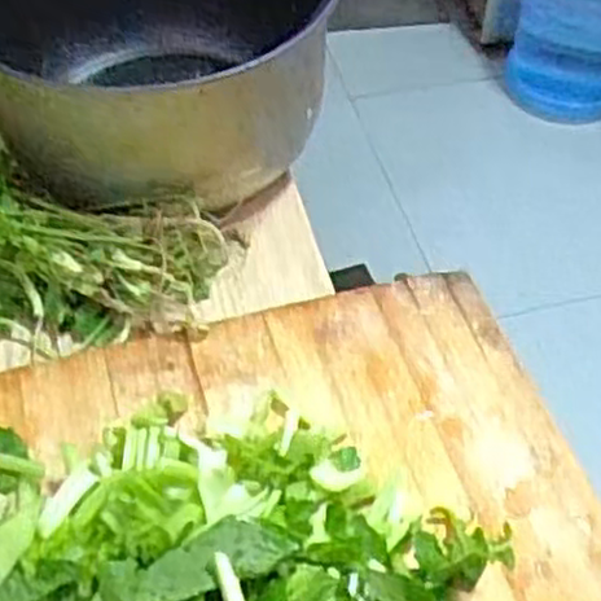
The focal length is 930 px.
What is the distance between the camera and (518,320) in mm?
1476

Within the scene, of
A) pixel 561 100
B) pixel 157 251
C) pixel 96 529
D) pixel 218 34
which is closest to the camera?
pixel 96 529

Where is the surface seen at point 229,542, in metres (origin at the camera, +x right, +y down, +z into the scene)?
(-0.029, 0.100, 0.390)

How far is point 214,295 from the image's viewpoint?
565 millimetres

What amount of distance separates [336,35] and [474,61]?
0.285m

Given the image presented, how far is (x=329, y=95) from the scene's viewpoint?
1.700 metres

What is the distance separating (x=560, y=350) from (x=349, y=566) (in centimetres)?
114.6

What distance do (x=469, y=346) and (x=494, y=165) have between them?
1.242m

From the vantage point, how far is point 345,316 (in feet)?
1.726

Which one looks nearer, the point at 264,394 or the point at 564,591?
the point at 564,591

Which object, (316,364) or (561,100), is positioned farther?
(561,100)

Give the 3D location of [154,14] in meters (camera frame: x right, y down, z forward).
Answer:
(-0.105, -0.206, 0.677)

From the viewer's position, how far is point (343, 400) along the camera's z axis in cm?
49.0

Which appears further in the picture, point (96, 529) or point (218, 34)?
point (218, 34)

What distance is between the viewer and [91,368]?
506mm

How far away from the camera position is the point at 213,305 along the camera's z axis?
56.3cm

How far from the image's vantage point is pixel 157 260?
530mm

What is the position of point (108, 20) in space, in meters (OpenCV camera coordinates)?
(-0.137, -0.201, 0.675)

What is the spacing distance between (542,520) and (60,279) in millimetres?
291

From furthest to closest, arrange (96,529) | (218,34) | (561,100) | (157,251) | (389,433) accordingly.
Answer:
(561,100), (218,34), (157,251), (389,433), (96,529)

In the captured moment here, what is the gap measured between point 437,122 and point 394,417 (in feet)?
4.362

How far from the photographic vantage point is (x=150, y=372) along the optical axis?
0.499 m
